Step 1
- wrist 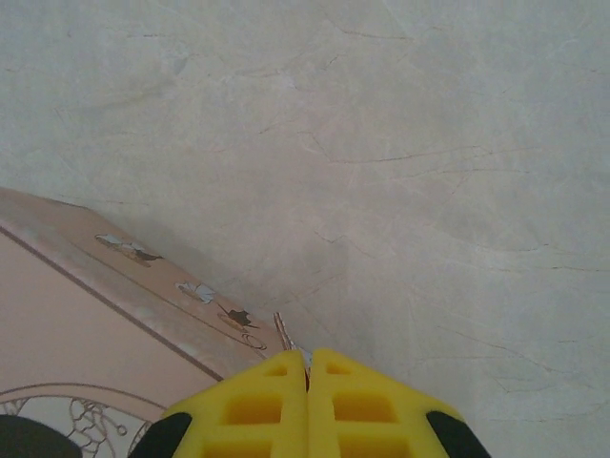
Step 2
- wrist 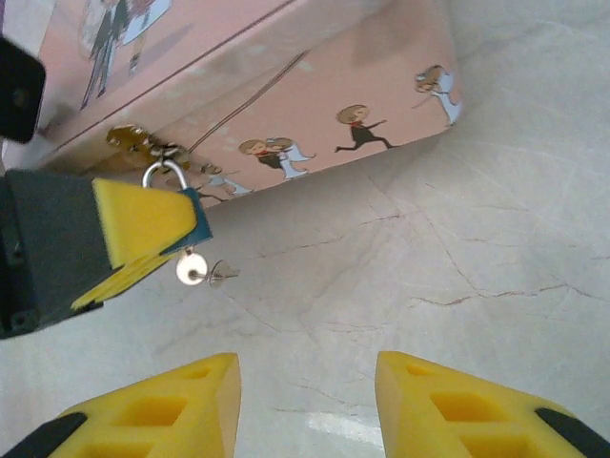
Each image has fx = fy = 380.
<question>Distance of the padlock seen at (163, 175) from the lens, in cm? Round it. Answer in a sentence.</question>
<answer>Seen from the camera, the padlock seen at (163, 175) lies at a depth of 18 centimeters.</answer>
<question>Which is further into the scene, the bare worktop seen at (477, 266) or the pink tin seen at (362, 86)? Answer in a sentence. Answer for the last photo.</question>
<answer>Of the bare worktop seen at (477, 266) and the pink tin seen at (362, 86), the one sitting further away is the bare worktop.</answer>
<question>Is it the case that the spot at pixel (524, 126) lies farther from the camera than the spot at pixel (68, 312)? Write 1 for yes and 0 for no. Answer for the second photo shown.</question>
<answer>1</answer>
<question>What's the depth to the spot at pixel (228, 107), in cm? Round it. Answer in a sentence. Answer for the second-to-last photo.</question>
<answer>The camera's distance to the spot at pixel (228, 107) comes out to 19 centimeters.</answer>
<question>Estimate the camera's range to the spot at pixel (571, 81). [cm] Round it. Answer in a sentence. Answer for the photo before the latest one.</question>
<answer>The camera sees the spot at pixel (571, 81) at a depth of 19 centimeters.</answer>
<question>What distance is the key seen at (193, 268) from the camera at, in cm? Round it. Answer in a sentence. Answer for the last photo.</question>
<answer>The z-distance from the camera to the key seen at (193, 268) is 17 centimeters.</answer>
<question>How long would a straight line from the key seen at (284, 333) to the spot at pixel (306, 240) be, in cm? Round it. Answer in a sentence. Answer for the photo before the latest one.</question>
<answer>From the key seen at (284, 333) to the spot at pixel (306, 240) it is 5 centimeters.</answer>
